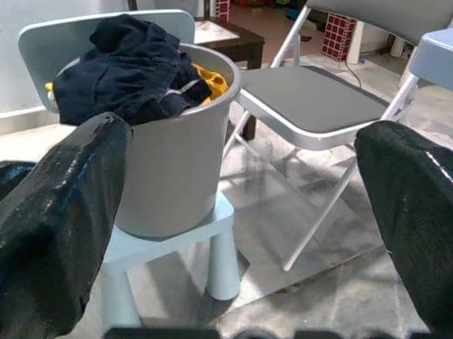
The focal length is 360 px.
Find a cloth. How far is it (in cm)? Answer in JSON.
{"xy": [135, 75], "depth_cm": 54.2}
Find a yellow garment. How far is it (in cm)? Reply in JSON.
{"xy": [215, 80], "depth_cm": 72.2}
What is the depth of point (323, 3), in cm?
108.5
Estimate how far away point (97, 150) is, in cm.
7.8
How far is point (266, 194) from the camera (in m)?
1.236
